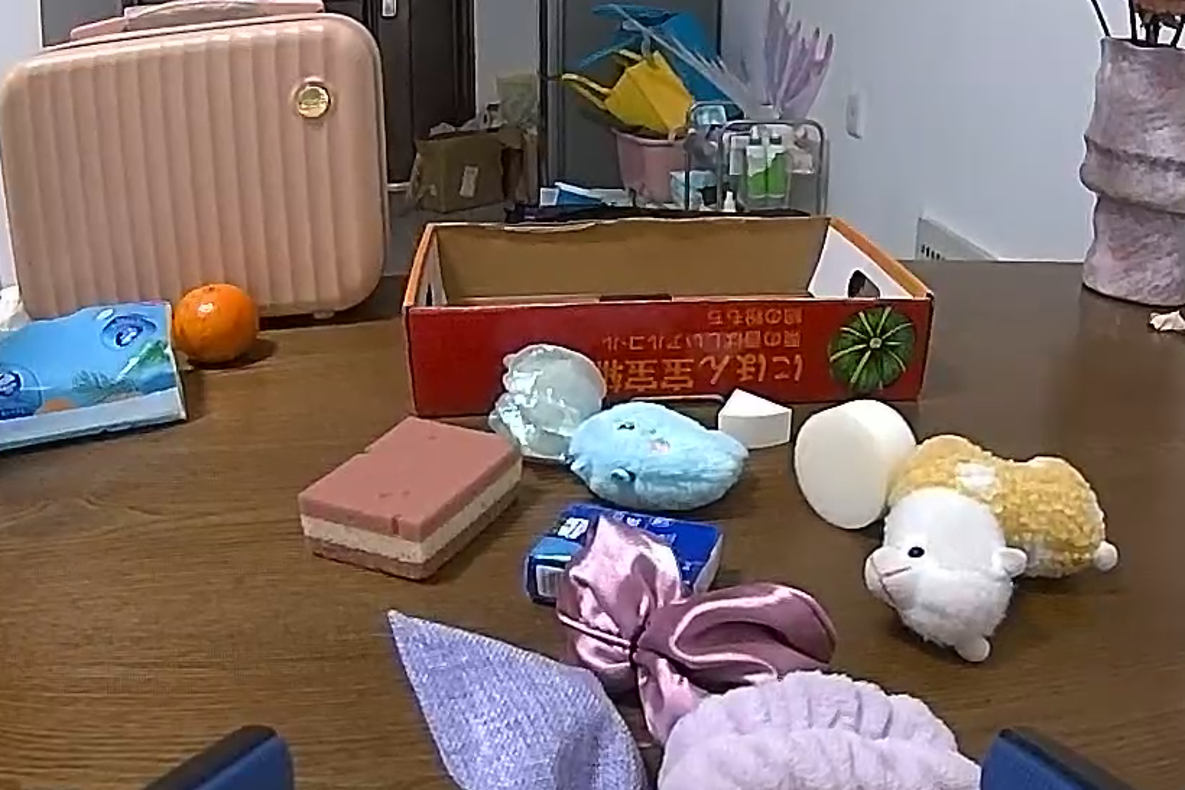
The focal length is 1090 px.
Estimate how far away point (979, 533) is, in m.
0.45
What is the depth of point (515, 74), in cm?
481.0
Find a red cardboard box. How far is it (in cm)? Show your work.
Location: (669, 328)
Opposite edges: (401, 322), (932, 307)
Size in pixels = √((932 − 401)² + (322 − 307)²) = 531 px
True size ≈ 32.9 cm
Depth = focal length × true size ÷ size in pixels = 1090 × 32.9 ÷ 531 = 67.5 cm
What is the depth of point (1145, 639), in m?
0.45
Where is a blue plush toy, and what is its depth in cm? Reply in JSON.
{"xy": [658, 455], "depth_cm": 53.7}
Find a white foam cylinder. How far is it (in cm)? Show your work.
Location: (853, 462)
Opposite edges: (819, 516), (877, 400)
Size in pixels = √((877 − 819)² + (516 − 400)²) = 130 px
True size ≈ 6.6 cm
Depth = focal length × true size ÷ size in pixels = 1090 × 6.6 ÷ 130 = 55.3 cm
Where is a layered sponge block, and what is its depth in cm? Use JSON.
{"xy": [412, 498], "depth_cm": 49.8}
